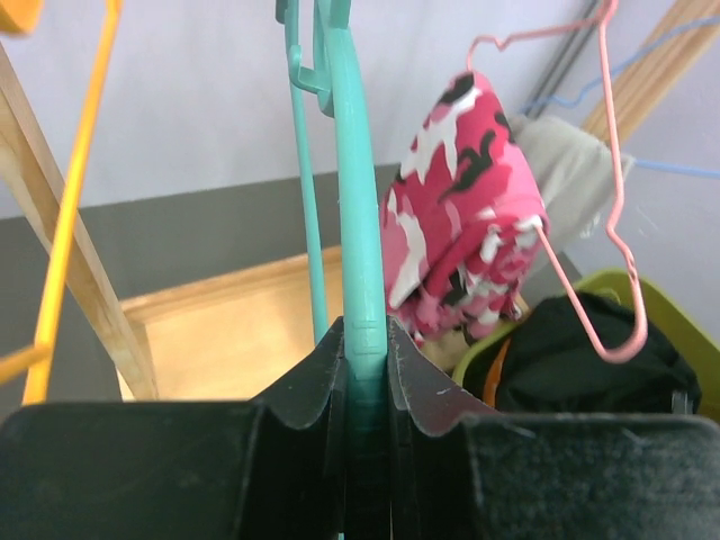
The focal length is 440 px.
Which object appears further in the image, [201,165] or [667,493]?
[201,165]

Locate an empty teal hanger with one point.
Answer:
(354, 203)

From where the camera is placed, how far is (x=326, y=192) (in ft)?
2.608

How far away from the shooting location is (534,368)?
0.404m

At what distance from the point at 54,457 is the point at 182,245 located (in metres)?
0.694

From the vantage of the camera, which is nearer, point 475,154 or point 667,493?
point 667,493

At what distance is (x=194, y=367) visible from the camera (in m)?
0.571

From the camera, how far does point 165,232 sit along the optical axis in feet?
2.235

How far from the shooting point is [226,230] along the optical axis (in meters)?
0.708

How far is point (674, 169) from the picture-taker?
68.9 centimetres

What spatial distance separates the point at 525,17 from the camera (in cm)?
71.8

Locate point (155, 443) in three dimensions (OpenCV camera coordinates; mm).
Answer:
(-16, 13, 32)

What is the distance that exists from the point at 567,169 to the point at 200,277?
508mm

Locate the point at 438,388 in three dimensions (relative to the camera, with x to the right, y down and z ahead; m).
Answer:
(0.014, 0.023, 0.085)

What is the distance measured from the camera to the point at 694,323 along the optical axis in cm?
58.8

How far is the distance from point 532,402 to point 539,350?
88 mm

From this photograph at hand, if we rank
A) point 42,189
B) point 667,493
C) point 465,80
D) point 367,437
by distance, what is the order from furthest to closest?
point 465,80
point 42,189
point 367,437
point 667,493

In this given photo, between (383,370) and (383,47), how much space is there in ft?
2.175

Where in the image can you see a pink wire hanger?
(613, 225)
